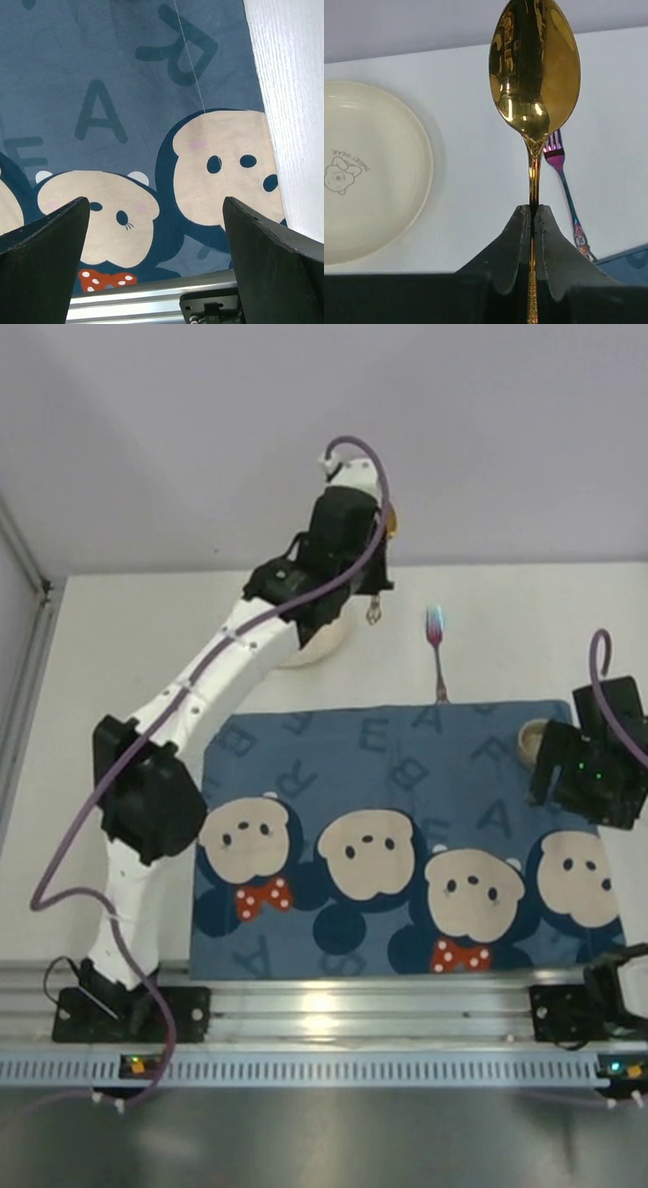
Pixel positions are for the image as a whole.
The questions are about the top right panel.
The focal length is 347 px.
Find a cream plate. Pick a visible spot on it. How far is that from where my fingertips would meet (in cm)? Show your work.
Where the fingertips would meet: at (533, 215), depth ≈ 14.9 cm
Cream plate: at (332, 170), depth ≈ 37.9 cm
Forward = object depth − fingertip depth = 37.9 − 14.9 = 23.0 cm
Right of the fingertips ≈ -22.0 cm
Down from the fingertips ≈ -1.9 cm
Distance = √(forward² + right² + down²) = √(23.0² + (-22.0)² + (-1.9)²) = 31.9 cm
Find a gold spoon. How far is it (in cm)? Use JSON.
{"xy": [534, 64], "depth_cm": 12.4}
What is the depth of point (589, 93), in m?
0.462
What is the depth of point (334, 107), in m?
0.396
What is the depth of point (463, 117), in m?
0.421
